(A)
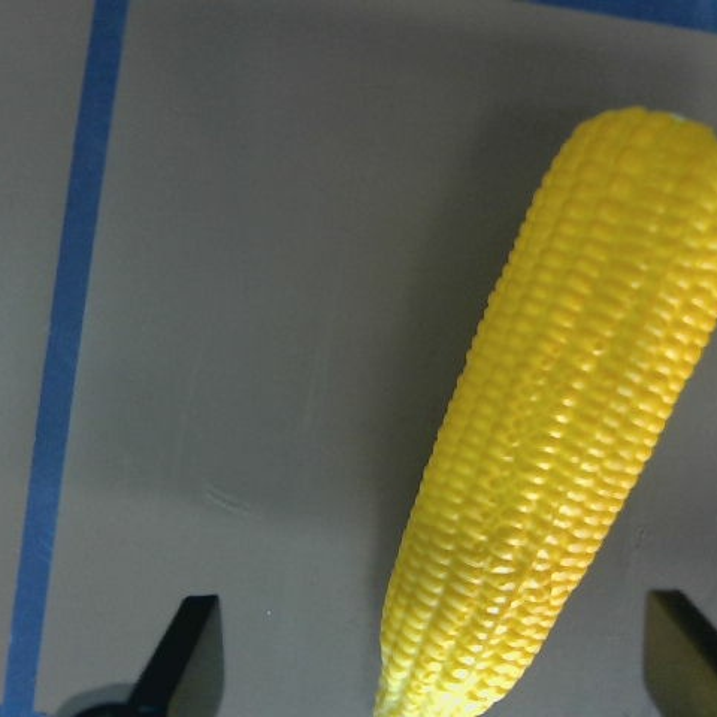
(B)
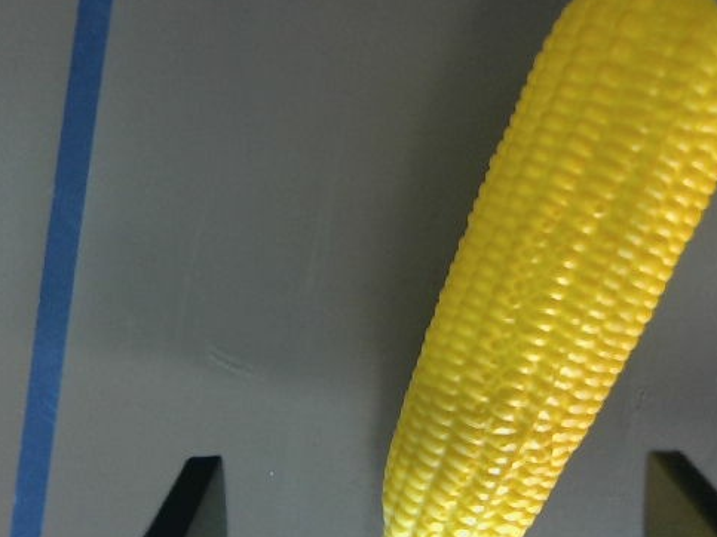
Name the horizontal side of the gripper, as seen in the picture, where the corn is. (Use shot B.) right
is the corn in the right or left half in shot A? right
